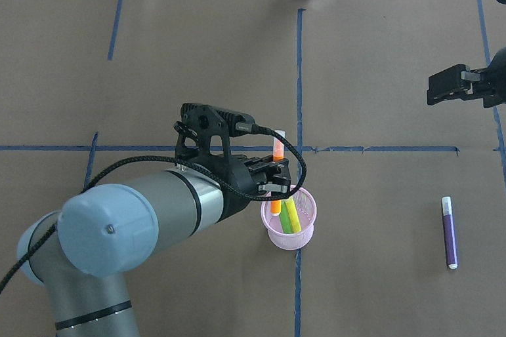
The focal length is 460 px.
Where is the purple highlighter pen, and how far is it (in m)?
(451, 238), 0.827 m
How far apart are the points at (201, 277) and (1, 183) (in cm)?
42.6
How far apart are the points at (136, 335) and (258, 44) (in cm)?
69.9
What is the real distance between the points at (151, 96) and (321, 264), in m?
0.49
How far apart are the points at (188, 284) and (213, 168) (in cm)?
36.5
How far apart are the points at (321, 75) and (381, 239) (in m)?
0.37
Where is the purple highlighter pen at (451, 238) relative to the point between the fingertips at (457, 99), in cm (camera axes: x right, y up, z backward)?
4.5, -21.0, -17.5
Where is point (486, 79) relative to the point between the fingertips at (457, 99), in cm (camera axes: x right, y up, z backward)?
-0.4, -0.3, 11.7
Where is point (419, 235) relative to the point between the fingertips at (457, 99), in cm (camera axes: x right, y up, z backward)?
-1.0, -20.5, -18.6
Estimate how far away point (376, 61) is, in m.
0.97
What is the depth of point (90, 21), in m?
1.00
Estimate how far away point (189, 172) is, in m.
0.48
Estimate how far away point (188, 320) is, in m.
0.79
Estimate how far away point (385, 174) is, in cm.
88.4
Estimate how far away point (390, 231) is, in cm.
84.1
